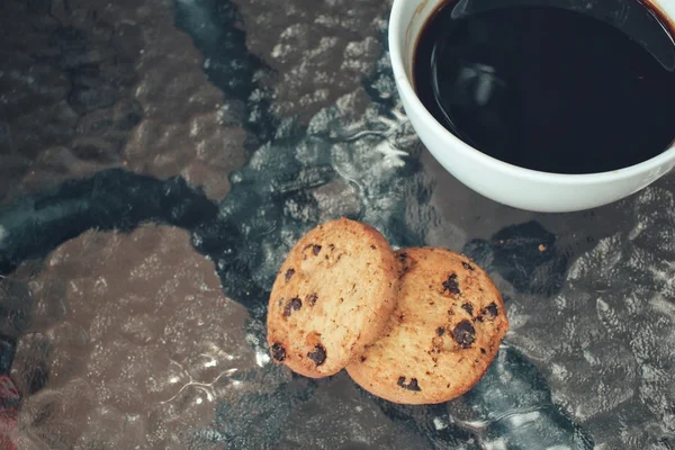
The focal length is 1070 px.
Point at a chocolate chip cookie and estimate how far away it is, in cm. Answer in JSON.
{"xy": [434, 331], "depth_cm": 36.0}
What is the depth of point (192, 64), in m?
0.428
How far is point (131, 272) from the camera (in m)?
0.403
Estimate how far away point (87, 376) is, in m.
0.393
